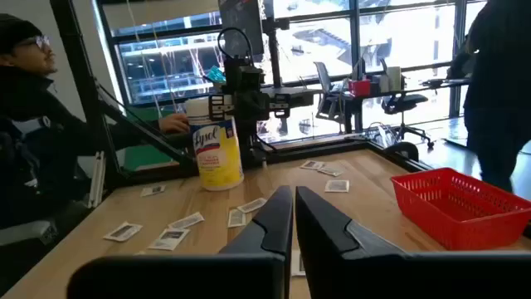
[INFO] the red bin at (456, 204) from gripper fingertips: 447 millimetres
